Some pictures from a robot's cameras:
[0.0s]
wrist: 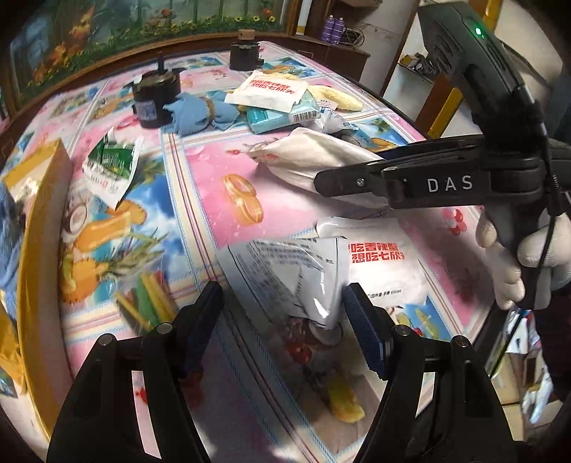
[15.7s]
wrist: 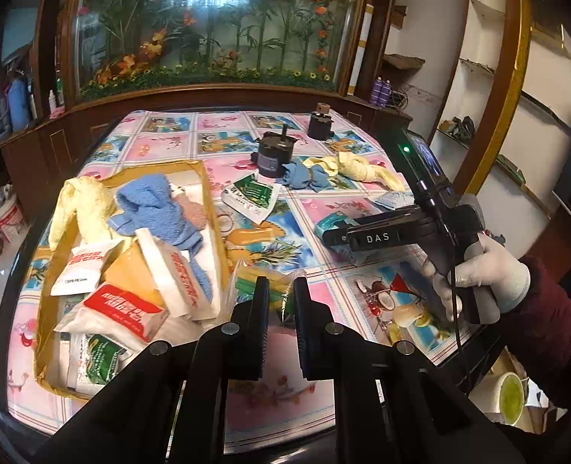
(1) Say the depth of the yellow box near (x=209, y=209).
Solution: About 24.2 cm
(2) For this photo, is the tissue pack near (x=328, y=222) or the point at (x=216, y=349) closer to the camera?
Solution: The point at (x=216, y=349)
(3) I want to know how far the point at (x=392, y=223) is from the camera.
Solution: About 18.9 cm
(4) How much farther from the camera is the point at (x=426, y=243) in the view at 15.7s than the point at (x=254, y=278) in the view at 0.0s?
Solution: 4.9 cm
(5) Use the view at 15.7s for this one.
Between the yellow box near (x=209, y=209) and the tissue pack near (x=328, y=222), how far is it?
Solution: About 15.3 cm
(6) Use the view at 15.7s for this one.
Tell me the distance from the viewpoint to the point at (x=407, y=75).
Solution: About 135.4 cm
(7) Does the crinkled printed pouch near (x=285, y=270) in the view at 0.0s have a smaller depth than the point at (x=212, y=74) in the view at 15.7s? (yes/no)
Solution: Yes
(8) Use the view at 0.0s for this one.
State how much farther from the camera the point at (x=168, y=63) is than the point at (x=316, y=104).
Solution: About 16.5 cm
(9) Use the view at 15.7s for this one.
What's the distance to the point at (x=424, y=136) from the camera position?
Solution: About 142.1 cm
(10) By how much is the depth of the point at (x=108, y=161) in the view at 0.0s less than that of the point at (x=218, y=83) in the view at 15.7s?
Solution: 97.2 cm
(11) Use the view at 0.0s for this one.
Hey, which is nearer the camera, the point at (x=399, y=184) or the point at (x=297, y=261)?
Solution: The point at (x=399, y=184)
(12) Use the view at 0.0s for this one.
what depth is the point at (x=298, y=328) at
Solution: About 11.8 cm
